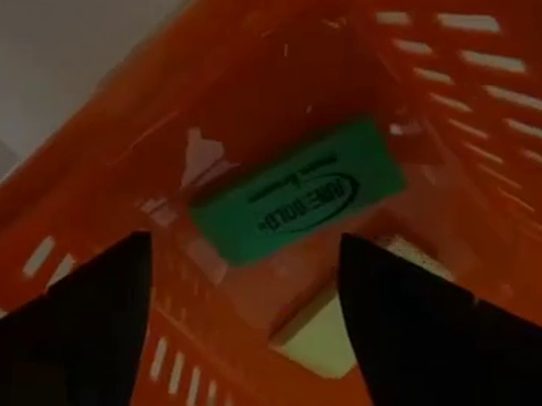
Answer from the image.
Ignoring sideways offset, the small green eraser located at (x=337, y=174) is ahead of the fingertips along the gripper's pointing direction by 0.8 centimetres.
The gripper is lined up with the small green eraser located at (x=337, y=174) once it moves 1.9 centimetres to the right and 1.8 centimetres up.
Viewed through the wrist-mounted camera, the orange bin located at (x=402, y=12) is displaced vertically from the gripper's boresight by 5.3 centimetres up.
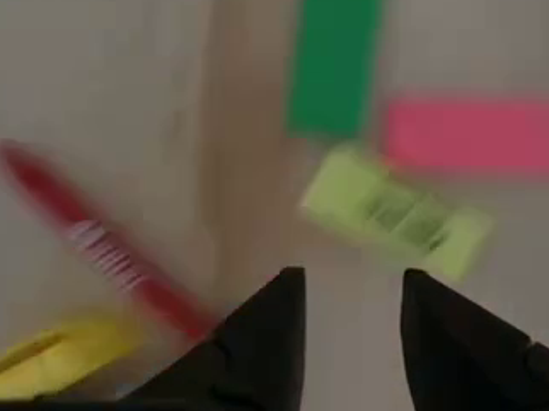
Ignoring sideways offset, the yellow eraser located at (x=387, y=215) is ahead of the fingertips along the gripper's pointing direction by 4.6 centimetres.
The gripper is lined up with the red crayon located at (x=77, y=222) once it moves 7.0 centimetres to the left and 0.3 centimetres up.
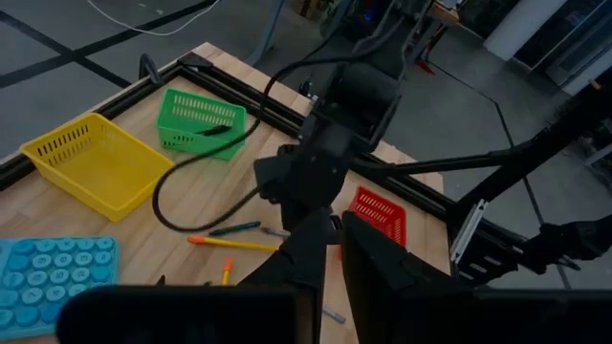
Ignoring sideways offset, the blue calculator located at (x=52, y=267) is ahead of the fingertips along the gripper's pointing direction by 19.4 centimetres.
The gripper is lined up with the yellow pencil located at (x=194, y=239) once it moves 18.0 centimetres to the left and 19.3 centimetres down.
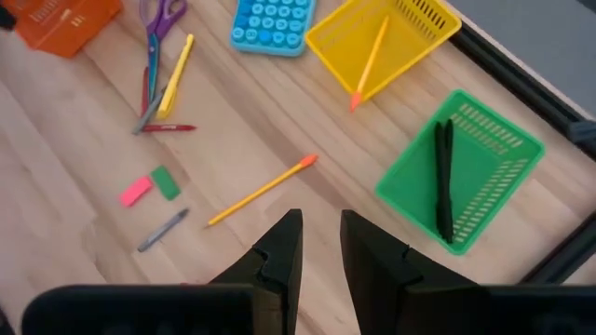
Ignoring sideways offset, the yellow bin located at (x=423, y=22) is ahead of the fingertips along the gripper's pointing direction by 33.8 centimetres.
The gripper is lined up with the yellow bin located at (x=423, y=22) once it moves 15.6 centimetres to the right and 9.8 centimetres up.
